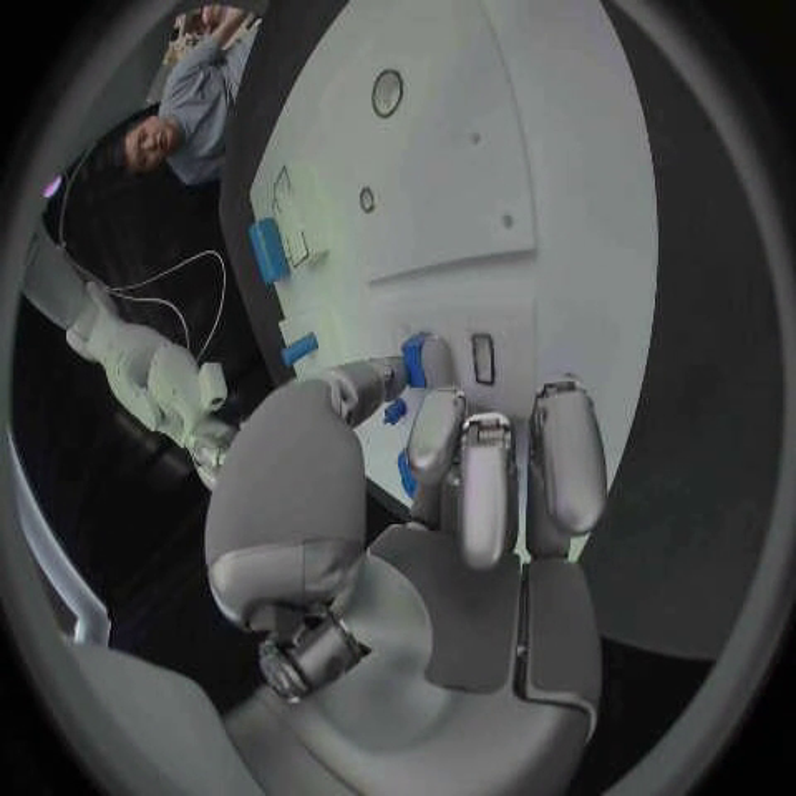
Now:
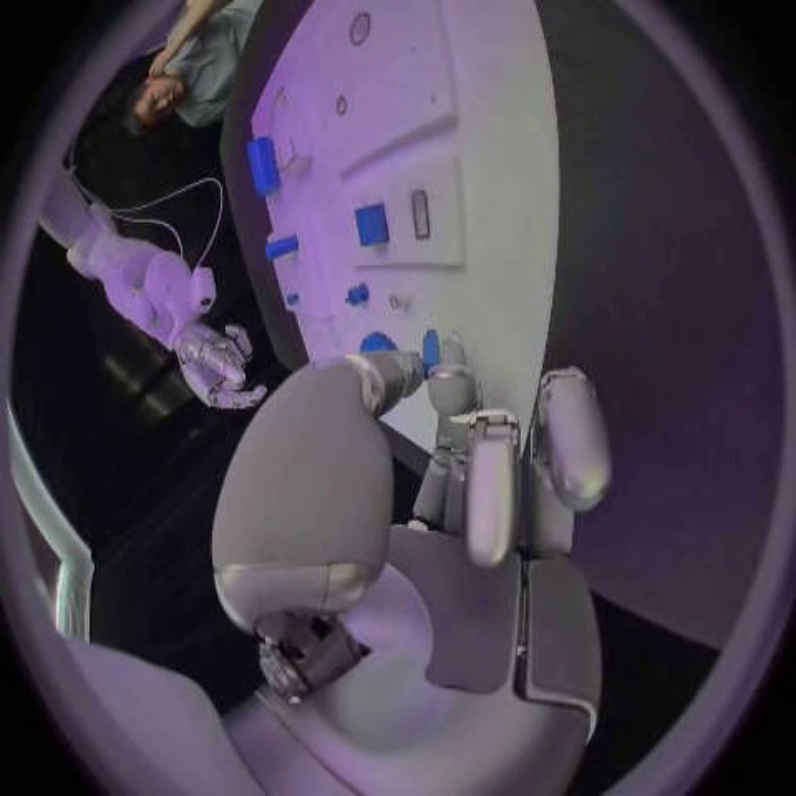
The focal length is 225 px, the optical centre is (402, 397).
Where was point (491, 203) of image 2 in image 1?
[569, 357]
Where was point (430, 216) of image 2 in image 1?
[496, 364]
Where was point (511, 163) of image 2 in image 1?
[597, 316]
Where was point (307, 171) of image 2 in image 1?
[324, 267]
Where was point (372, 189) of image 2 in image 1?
[415, 313]
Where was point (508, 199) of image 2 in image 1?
[588, 356]
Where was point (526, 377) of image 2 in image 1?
[583, 507]
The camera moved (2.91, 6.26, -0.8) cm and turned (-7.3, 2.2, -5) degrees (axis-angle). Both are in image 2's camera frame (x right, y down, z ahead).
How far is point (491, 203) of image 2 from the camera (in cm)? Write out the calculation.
Same point in image 1: (569, 357)
Lens distortion: too large to triangulate
Estimated depth ≈ 9.6 cm
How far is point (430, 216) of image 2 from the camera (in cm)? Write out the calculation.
Same point in image 1: (496, 364)
Lens distortion: too large to triangulate
Estimated depth ≈ 11.7 cm
